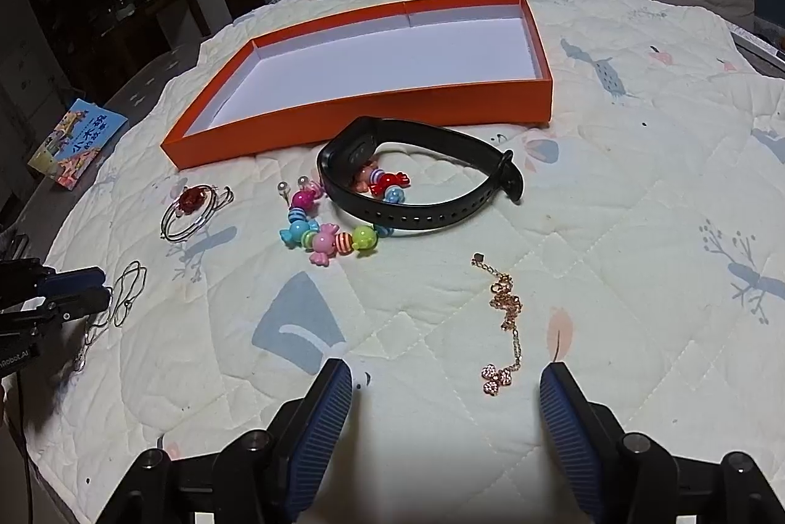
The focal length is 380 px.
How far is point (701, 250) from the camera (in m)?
0.154
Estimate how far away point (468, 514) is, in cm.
11.0
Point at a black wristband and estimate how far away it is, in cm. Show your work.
Location: (354, 146)
Edge pixels: (317, 162), (522, 191)
Span in the image = sqrt((522 - 317)^2 + (191 - 162)^2) = 207 px
Physical span ≈ 10.0 cm
Depth = focal length * physical span / span in the image = 380 * 10.0 / 207 = 18.4 cm
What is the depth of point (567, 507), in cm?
10.6
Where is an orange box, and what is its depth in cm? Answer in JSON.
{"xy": [446, 60], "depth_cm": 27.1}
